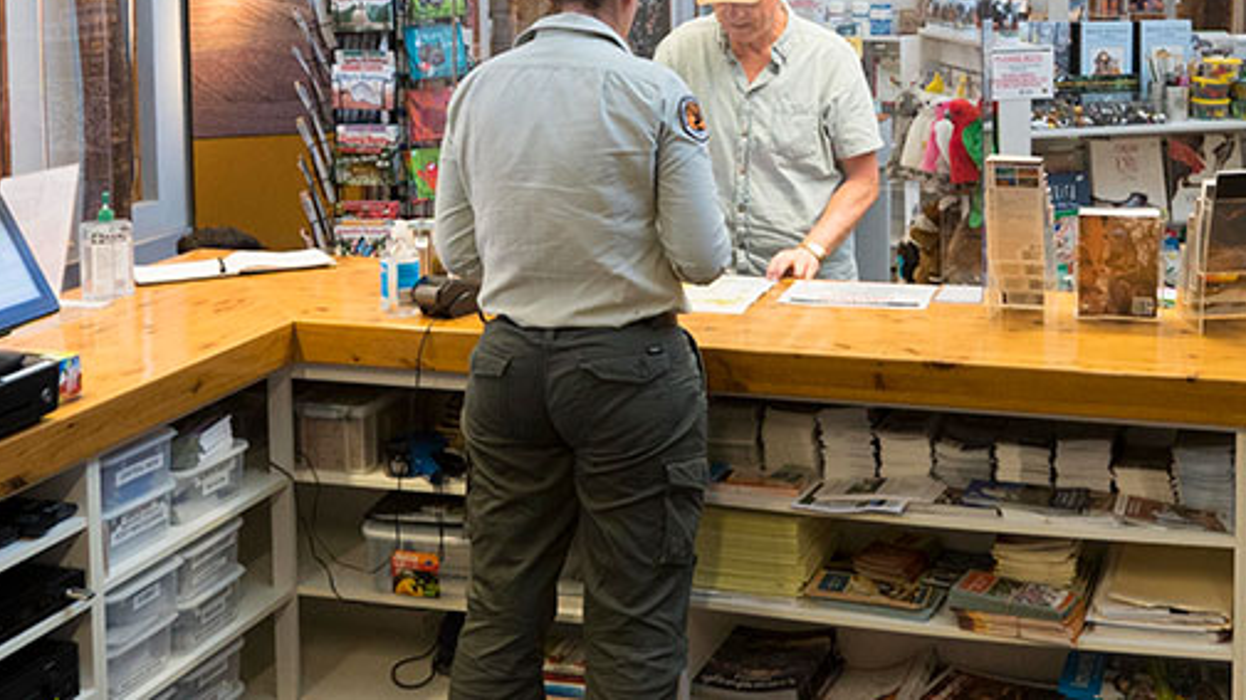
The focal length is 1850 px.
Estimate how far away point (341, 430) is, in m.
4.148
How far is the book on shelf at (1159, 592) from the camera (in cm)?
364.1
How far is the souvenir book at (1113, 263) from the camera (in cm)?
387.1
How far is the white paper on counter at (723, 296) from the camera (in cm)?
418.8
